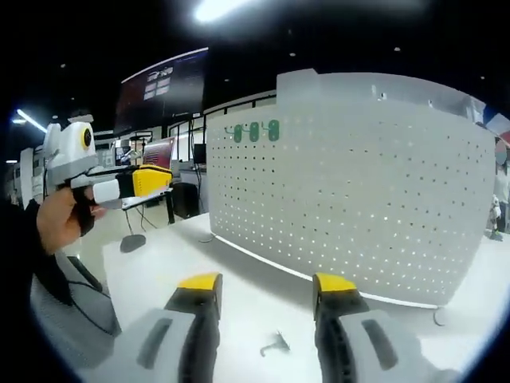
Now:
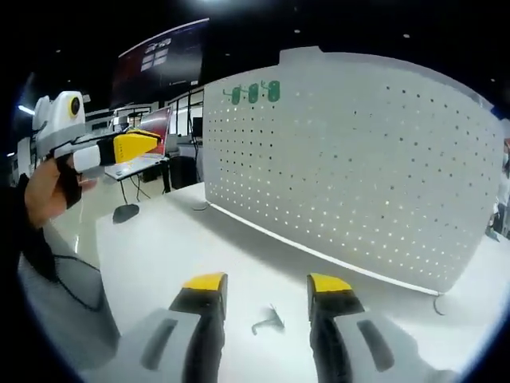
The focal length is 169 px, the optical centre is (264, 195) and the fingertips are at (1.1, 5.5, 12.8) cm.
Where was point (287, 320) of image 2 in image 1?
[293, 343]
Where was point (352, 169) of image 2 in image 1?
[350, 203]
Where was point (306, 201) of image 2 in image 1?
[307, 234]
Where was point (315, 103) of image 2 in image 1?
[314, 143]
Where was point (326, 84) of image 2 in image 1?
[323, 122]
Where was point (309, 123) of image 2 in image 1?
[308, 161]
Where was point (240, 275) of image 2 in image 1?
[245, 303]
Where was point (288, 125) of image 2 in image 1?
[288, 164]
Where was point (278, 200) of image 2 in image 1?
[281, 234]
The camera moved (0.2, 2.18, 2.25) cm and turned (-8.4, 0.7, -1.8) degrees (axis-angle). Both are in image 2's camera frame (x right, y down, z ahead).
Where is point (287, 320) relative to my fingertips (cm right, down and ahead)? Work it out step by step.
Same point in image 1: (293, 343)
Lens distortion: too large to triangulate
Depth by eye ≈ 19.1 cm
Right of the camera ≈ 3.2 cm
Down from the camera ≈ 17.7 cm
From the fingertips = (right, down, depth) − fingertips = (3.2, 17.7, 19.1) − (1.1, 5.5, 12.8) = (2.1, 12.2, 6.3) cm
Between the fingers? no
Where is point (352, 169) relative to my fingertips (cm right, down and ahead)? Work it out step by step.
Same point in image 1: (350, 203)
Lens distortion: too large to triangulate
Depth by eye ≈ 24.0 cm
Right of the camera ≈ 13.9 cm
Down from the camera ≈ -4.2 cm
From the fingertips = (right, down, depth) − fingertips = (13.9, -4.2, 24.0) − (1.1, 5.5, 12.8) = (12.8, -9.7, 11.2) cm
Between the fingers? no
